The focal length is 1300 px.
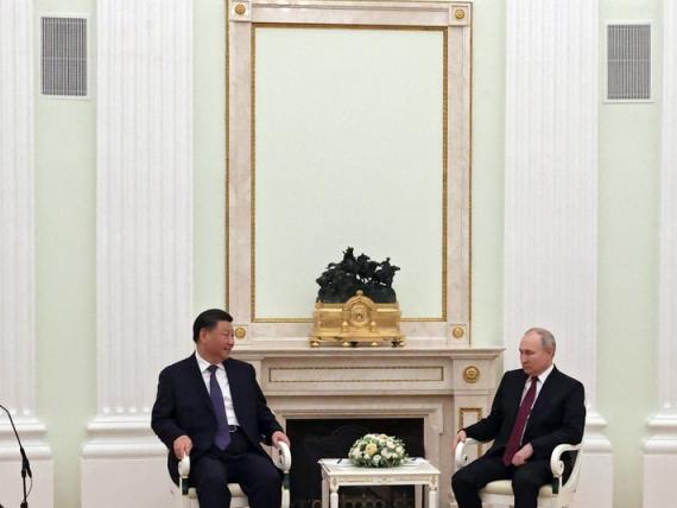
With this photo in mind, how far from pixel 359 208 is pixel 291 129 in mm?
764

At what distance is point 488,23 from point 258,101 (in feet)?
5.98

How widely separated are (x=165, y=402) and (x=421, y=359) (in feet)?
7.14

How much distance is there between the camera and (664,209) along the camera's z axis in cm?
959

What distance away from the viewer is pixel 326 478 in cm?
802

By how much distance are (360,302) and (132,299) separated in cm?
163

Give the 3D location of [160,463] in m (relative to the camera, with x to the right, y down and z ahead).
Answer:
(-1.27, 1.49, 9.30)

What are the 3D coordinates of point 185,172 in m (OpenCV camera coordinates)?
(-1.10, -0.58, 9.45)

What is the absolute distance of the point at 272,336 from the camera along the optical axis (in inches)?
376

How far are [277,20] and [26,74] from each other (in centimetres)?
183

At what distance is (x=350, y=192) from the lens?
9.71 m

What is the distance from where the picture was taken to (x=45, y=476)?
9178 millimetres

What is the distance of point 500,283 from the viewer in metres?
9.72

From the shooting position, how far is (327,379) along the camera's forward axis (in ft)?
30.3

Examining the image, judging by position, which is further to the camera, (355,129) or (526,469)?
(355,129)

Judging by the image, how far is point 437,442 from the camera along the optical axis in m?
9.30

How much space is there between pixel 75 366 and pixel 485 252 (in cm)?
311

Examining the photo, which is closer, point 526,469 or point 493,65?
point 526,469

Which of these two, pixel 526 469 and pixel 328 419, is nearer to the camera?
pixel 526 469

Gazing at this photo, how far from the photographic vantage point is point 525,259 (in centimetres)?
963

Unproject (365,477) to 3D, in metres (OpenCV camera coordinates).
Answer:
(0.16, 1.35, 7.81)
